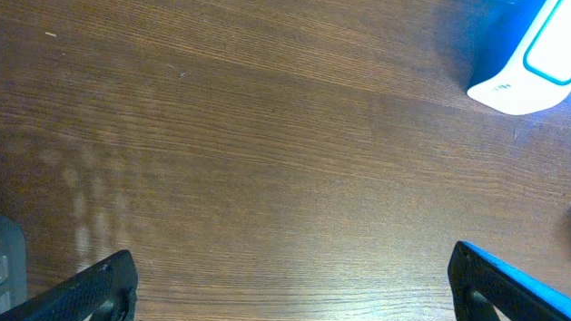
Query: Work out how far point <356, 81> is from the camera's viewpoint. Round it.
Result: 0.35 meters
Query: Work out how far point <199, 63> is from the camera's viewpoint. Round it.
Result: 0.32 meters
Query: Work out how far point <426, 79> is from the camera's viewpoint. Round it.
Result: 0.37 meters
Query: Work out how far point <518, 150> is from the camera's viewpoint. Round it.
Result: 0.40 meters
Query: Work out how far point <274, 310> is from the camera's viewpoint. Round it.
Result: 0.34 meters
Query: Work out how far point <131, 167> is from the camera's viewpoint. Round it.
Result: 0.31 meters
